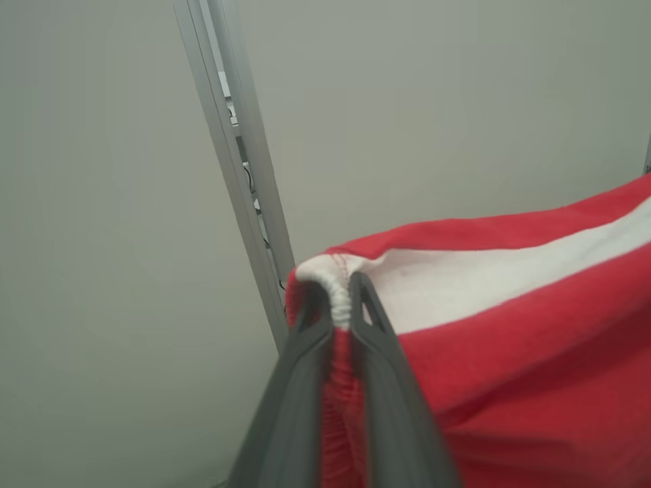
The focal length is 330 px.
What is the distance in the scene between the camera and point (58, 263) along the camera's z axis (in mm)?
415

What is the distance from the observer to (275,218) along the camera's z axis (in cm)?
49.4

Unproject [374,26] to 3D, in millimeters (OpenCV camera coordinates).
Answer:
(67, -296, 452)

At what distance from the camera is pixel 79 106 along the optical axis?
0.38 m

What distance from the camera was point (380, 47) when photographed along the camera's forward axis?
466 millimetres

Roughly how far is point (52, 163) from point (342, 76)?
36.7 cm

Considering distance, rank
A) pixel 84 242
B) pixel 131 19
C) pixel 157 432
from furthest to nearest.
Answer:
pixel 157 432 → pixel 84 242 → pixel 131 19

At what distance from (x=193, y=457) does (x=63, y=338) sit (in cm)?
29.5

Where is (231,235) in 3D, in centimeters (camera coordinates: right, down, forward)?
(-13.1, -1.2, 47.4)

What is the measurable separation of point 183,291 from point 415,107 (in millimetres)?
439

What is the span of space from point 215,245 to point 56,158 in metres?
0.20

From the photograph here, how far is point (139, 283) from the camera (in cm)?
45.2

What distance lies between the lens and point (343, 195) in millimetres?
518

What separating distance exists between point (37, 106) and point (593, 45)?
2.769ft

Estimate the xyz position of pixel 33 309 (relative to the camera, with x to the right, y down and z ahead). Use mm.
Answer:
(-366, 82, 421)

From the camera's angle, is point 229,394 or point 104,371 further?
point 229,394

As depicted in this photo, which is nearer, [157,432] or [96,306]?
[96,306]

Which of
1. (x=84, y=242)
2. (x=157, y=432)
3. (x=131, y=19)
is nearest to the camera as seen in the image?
(x=131, y=19)

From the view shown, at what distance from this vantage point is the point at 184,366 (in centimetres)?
50.9

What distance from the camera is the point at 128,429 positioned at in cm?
51.1

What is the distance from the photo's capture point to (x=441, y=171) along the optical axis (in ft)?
1.84

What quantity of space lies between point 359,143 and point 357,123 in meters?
0.03

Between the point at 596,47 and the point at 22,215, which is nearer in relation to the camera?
the point at 22,215
